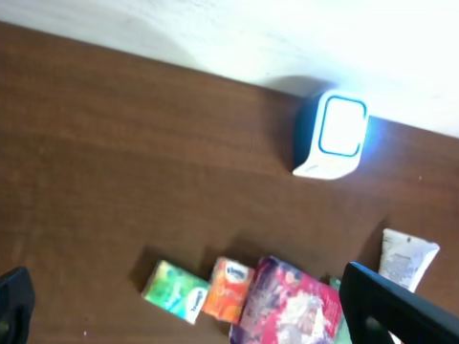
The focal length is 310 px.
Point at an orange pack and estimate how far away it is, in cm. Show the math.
Location: (227, 288)
Edges: (217, 319), (237, 262)
Apparent size = sqrt((237 - 217)^2 + (319 - 262)^2) = 60 px
Physical size ≈ 7.8 cm
Depth = focal length * physical size / apparent size = 310 * 7.8 / 60 = 40.3 cm
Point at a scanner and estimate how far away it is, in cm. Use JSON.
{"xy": [332, 136], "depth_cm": 45.6}
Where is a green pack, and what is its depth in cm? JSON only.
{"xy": [177, 289], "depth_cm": 39.3}
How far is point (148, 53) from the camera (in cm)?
47.2
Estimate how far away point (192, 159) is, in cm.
46.7
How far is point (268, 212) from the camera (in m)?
0.483
